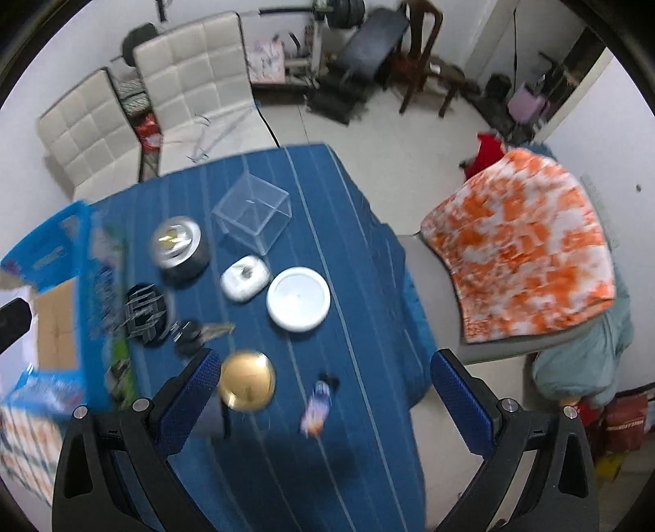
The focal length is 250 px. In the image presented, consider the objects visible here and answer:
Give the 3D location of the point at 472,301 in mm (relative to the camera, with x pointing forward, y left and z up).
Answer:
(566, -378, -59)

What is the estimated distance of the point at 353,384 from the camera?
0.271 meters

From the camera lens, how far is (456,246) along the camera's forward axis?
57.8cm

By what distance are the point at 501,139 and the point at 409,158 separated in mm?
1074

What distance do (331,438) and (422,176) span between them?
1.401 meters

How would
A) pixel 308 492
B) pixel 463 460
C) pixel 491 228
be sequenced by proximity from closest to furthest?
pixel 308 492 < pixel 491 228 < pixel 463 460

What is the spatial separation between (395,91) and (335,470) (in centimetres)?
225.8

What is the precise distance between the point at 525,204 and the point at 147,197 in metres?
0.687

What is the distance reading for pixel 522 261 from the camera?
40.7 centimetres

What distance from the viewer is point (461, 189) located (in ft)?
1.644

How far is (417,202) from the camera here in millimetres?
1221

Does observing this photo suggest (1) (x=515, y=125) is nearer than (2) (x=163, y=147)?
No

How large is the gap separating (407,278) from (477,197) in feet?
0.879

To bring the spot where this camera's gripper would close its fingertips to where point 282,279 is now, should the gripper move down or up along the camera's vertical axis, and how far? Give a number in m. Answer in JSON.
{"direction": "up", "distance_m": 0.036}

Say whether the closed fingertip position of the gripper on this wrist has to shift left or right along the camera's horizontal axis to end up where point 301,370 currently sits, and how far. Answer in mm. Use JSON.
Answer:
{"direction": "left", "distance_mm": 27}

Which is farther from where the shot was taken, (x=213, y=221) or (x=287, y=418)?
(x=213, y=221)

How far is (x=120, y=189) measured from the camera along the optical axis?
63.8cm

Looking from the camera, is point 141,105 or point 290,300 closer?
point 290,300

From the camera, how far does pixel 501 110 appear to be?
164.2 centimetres

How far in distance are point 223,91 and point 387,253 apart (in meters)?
0.855

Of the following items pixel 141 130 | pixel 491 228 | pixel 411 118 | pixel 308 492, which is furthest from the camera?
pixel 411 118

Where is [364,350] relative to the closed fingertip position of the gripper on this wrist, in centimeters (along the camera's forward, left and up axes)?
(15.4, -4.6, -4.7)

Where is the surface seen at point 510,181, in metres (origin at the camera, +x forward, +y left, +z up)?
(0.386, -0.383, 0.201)

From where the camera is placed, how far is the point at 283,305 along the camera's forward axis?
255 millimetres

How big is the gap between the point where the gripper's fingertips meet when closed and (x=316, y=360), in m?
0.156

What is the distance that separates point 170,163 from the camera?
2.215ft

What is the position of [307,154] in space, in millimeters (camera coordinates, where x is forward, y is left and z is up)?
(356, 27, 192)
